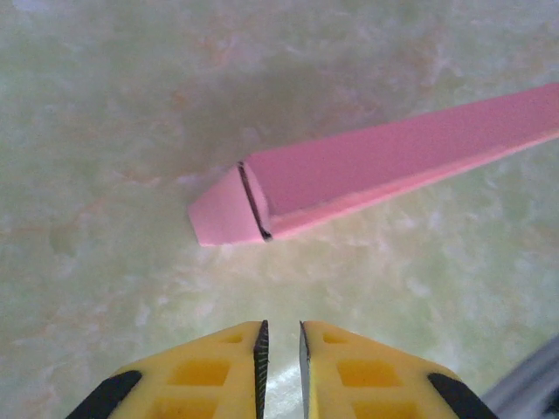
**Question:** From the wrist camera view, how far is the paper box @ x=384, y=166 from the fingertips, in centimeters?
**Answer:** The paper box @ x=384, y=166 lies roughly 6.8 centimeters from the fingertips.

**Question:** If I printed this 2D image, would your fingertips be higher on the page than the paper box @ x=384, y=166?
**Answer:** No.

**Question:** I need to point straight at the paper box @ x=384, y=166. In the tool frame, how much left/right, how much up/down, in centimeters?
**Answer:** The alignment correction needed for the paper box @ x=384, y=166 in the gripper frame is 3.7 centimeters to the right and 2.4 centimeters up.

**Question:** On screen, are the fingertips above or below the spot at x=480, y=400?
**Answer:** The fingertips appear above the spot at x=480, y=400 in the frame.

